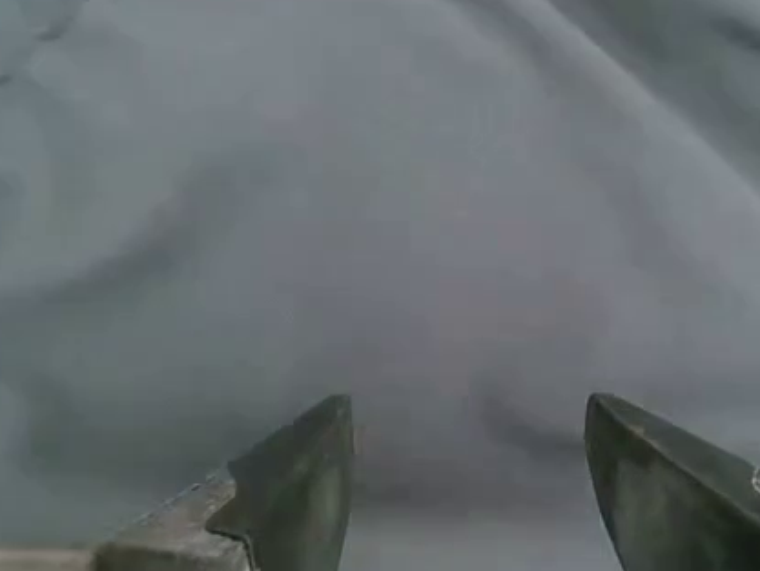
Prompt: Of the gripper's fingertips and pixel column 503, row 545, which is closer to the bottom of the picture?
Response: Pixel column 503, row 545.

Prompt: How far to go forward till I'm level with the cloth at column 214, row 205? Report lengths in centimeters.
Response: Approximately 5.5 cm.

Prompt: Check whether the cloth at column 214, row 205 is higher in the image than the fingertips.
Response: Yes.

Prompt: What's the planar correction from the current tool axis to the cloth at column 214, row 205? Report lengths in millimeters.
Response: 62 mm left and 32 mm up.

